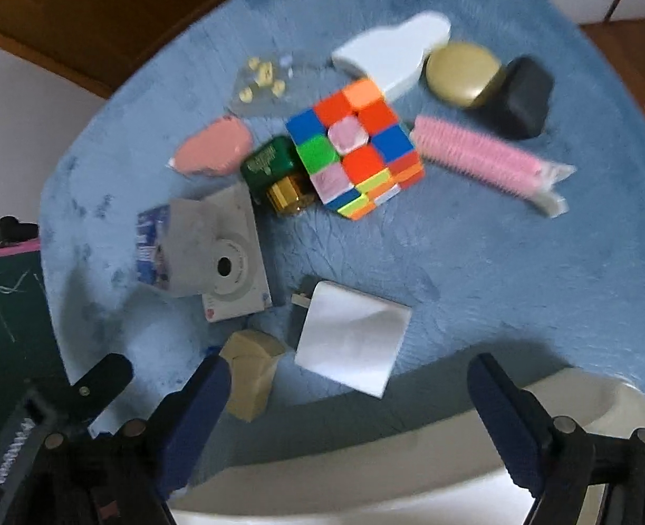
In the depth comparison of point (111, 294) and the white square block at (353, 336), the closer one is the white square block at (353, 336).
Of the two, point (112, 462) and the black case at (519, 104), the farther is the black case at (519, 104).
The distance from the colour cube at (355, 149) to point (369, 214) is 5.7cm.
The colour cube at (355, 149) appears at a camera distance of 15.2cm.
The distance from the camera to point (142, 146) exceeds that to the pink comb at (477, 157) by 10.6cm.
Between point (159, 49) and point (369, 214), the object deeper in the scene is point (159, 49).
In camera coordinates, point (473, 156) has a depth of 16.4cm.
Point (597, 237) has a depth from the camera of 15.3cm.
